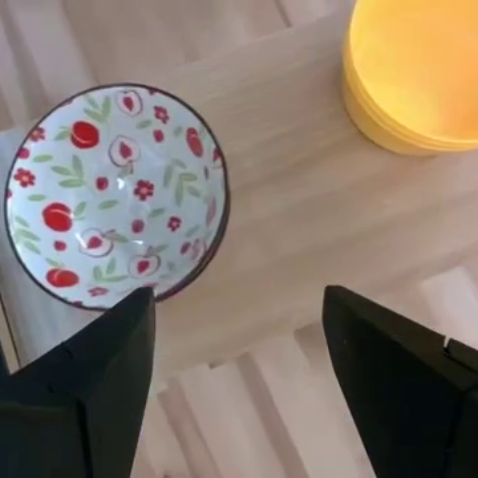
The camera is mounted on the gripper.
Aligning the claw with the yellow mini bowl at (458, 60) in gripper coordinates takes 15.3 cm to the right and 6.8 cm up.
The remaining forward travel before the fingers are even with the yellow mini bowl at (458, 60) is 20.6 cm.
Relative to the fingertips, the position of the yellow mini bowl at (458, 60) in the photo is higher.
